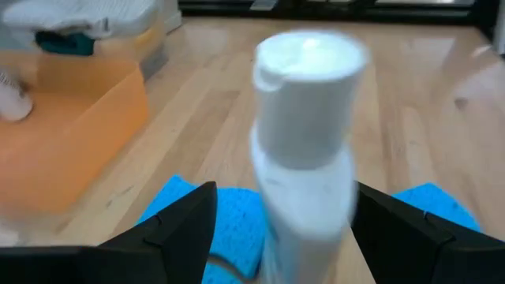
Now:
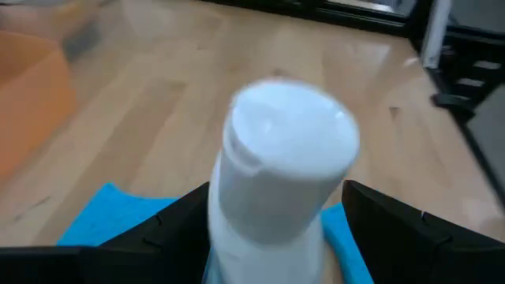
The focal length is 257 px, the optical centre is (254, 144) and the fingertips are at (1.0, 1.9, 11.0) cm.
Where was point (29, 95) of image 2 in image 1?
[116, 105]
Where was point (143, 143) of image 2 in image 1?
[204, 143]
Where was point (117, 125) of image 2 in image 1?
[182, 129]
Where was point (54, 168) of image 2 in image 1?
[133, 164]
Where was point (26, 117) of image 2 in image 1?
[113, 124]
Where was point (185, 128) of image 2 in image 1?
[240, 129]
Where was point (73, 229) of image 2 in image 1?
[146, 214]
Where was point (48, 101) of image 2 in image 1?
[129, 111]
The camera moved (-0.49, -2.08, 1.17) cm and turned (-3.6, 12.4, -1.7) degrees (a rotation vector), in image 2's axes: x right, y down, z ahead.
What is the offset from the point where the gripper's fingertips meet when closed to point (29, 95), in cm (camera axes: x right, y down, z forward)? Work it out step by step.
Match in image 1: (116, 105)
Lens distortion: small
Corrected for the turn = (116, 105) rotated by (3.6, -12.4, 1.7) degrees = (33, 75)
Disparity in y = 75 − 95 = -20 px
Pixels from centre = 75 − 144 = -69 px
Depth = (focal length × move down − pixels from centre × move ahead) / disparity = (257 × (-2.08) − (-69) × 1.17) / (-20) = (-534.56 − (-80.73)) / (-20) = -453.83 / (-20) = 22.7 cm
Right of the camera ≈ -20.2 cm
Down from the camera ≈ -4.5 cm
From the fingertips = (right, down, depth) − fingertips = (-20.2, -4.5, 22.7) − (1.0, 1.9, 11.0) = (-21.2, -6.4, 11.7) cm
Between the fingers? no
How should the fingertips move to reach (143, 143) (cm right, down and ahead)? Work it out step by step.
Match in image 1: (204, 143)
Lens distortion: small
Corrected for the turn = (204, 143) rotated by (3.6, -12.4, 1.7) degrees = (143, 124)
Disparity in y = 124 − 143 = -19 px
Pixels from centre = 124 − 144 = -20 px
Depth = (focal length × move down − pixels from centre × move ahead) / disparity = (257 × (-2.08) − (-20) × 1.17) / (-19) = (-534.56 − (-23.4)) / (-19) = -511.16 / (-19) = 26.9 cm
Right of the camera ≈ -11.8 cm
Down from the camera ≈ -0.1 cm
From the fingertips = (right, down, depth) − fingertips = (-11.8, -0.1, 26.9) − (1.0, 1.9, 11.0) = (-12.8, -2.0, 15.9) cm
Between the fingers? no
